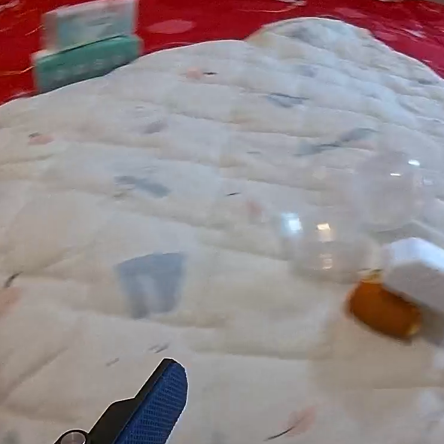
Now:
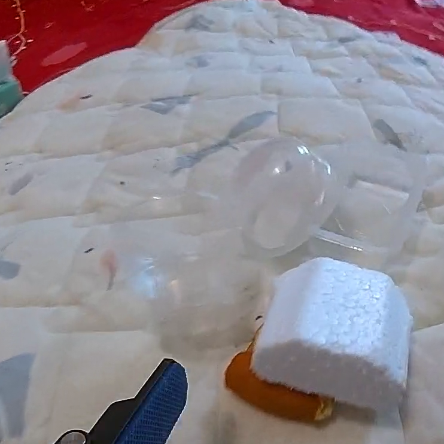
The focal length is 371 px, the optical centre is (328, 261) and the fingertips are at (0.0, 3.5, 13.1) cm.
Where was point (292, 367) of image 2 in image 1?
[417, 281]
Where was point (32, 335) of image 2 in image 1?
[182, 241]
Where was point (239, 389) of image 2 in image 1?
[356, 308]
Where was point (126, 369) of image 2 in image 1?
[268, 282]
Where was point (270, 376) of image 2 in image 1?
[397, 287]
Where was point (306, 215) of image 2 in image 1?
[407, 209]
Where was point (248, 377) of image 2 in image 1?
[370, 297]
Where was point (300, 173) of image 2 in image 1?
[406, 179]
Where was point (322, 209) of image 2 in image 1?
[418, 208]
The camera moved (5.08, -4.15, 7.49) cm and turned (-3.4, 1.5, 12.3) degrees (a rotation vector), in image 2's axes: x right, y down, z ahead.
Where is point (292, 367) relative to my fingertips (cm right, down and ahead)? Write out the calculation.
In image 1: (417, 281)
Lens distortion: small
Corrected for the turn = (417, 281) rotated by (3.4, -1.5, -12.3) degrees = (407, 241)
Disparity in y = 241 − 367 = -126 px
Pixels from centre = 241 − 261 = -20 px
Depth = (focal length × move down − pixels from centre × move ahead) ÷ disparity = (371 × (-4.15) − (-20) × 7.49) ÷ (-126) = (-1539.65 − (-149.8)) ÷ (-126) = -1389.85 ÷ (-126) = 11.0 cm
Right of the camera ≈ -1.1 cm
Down from the camera ≈ 3.3 cm
Offset = (right, down, depth) − fingertips = (-1.1, 3.3, 11.0) − (0.0, 3.5, 13.1) = (-1.1, -0.2, -2.1) cm
Would closing now pinch that exact spot? yes
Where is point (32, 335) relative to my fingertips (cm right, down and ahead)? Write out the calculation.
In image 1: (182, 241)
Lens distortion: too large to triangulate
Estimated depth ≈ 13.8 cm
Right of the camera ≈ -14.8 cm
Down from the camera ≈ 3.7 cm
Offset = (right, down, depth) − fingertips = (-14.8, 3.7, 13.8) − (0.0, 3.5, 13.1) = (-14.8, 0.2, 0.7) cm
Would closing now pinch that exact spot? no
